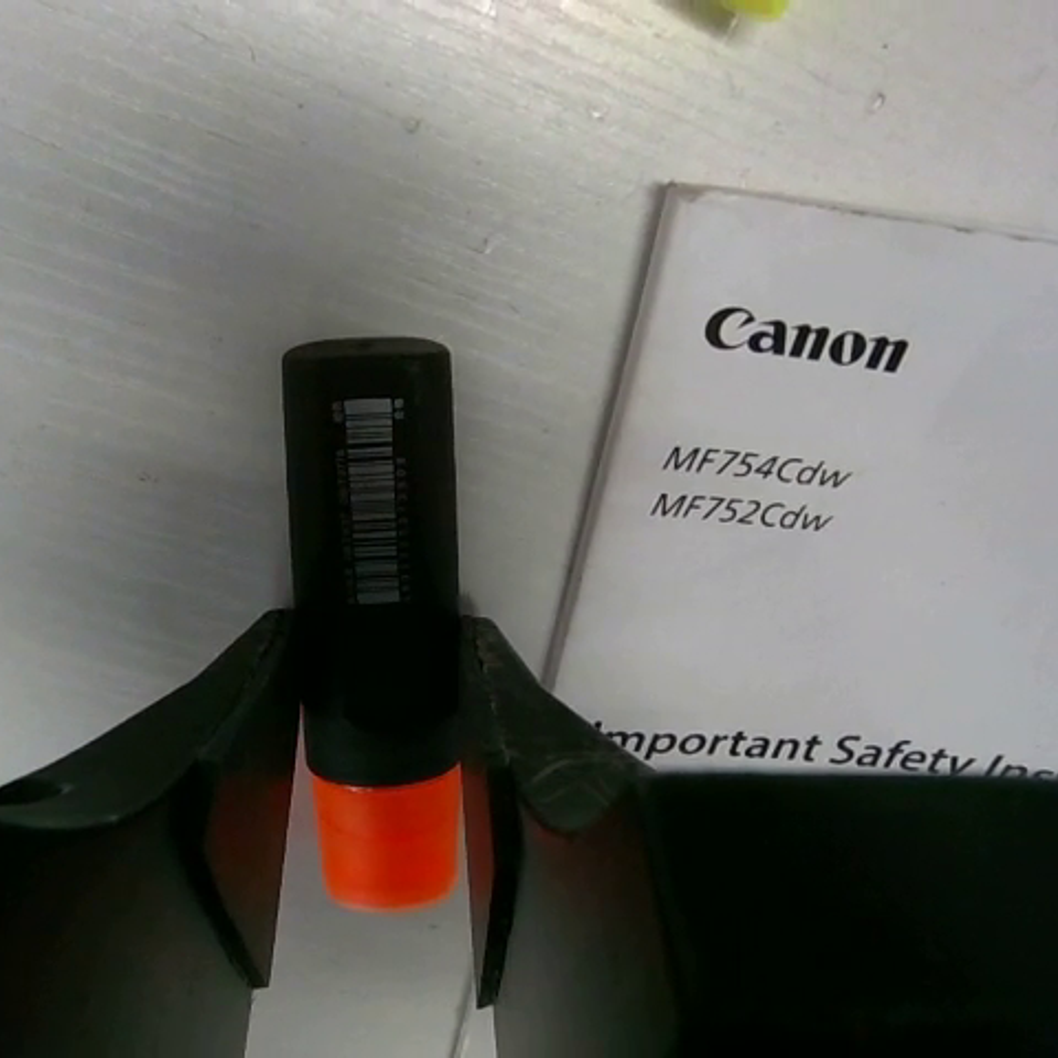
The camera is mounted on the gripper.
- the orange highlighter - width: 2.6 cm
